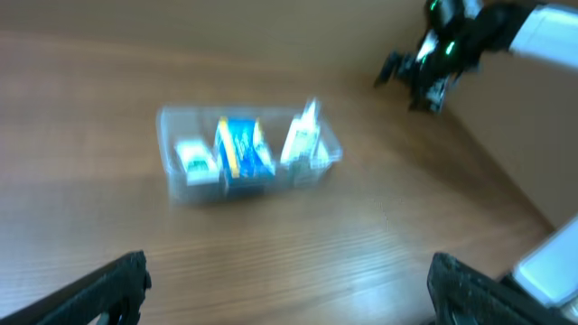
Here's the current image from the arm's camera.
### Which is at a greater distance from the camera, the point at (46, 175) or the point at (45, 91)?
point at (45, 91)

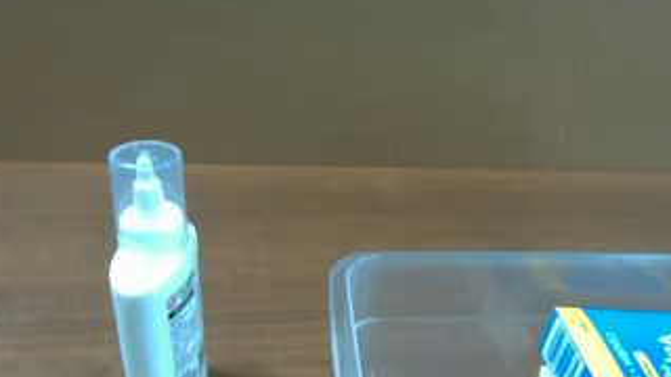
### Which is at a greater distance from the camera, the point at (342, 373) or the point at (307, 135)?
point at (307, 135)

